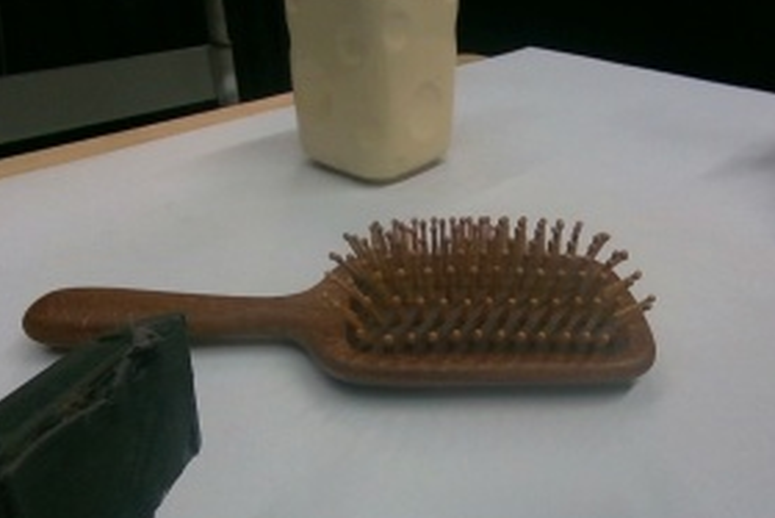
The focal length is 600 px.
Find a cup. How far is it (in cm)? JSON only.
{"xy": [372, 31], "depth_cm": 32.1}
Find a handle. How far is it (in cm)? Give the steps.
Location: (73, 314)
Edge pixels: (26, 317), (308, 317)
Apparent size = 308 - 26 = 282 px
Physical size ~ 10.7 cm
Depth = focal length * physical size / apparent size = 600 * 10.7 / 282 = 22.8 cm
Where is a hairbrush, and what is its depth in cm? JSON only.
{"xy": [466, 300], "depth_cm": 22.4}
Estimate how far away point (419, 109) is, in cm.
36.3
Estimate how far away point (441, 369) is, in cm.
21.3
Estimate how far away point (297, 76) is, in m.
0.366
